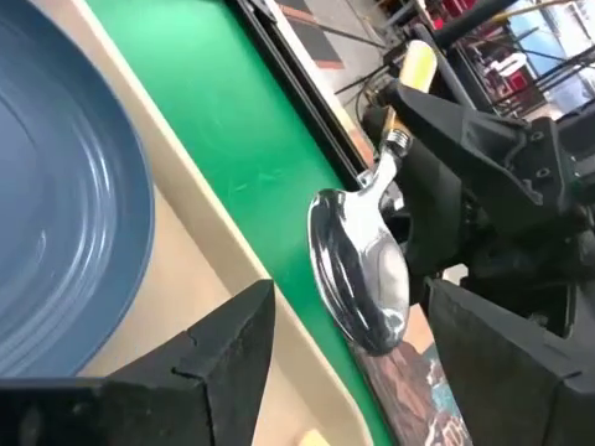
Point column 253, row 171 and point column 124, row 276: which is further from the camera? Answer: point column 253, row 171
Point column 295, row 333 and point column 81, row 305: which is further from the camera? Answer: point column 295, row 333
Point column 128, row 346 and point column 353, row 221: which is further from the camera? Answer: point column 128, row 346
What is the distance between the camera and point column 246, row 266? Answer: 26.0 centimetres
